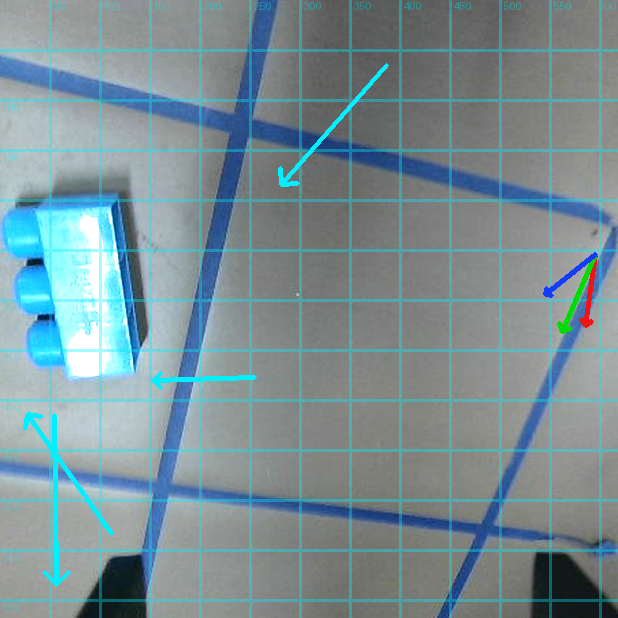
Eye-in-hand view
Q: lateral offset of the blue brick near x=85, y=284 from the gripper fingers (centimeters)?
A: left: 12.1
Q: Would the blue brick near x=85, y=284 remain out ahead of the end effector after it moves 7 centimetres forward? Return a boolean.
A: True
